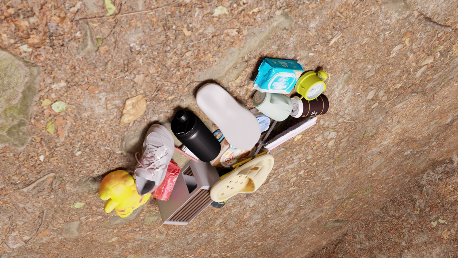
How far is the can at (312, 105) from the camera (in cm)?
109.6
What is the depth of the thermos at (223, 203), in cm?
127.1
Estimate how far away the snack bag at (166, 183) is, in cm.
109.0
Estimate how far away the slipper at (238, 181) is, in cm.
111.4
